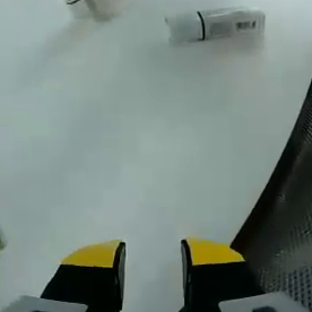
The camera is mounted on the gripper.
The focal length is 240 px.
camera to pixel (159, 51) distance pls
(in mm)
approx. 255 millimeters
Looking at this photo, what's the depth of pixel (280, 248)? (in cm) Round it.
approx. 14 centimeters
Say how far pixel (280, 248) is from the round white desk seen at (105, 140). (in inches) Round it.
approx. 7 inches
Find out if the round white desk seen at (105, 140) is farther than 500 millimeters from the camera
no
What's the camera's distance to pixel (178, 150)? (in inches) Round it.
approx. 8 inches
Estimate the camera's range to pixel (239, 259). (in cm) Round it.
approx. 8 centimeters
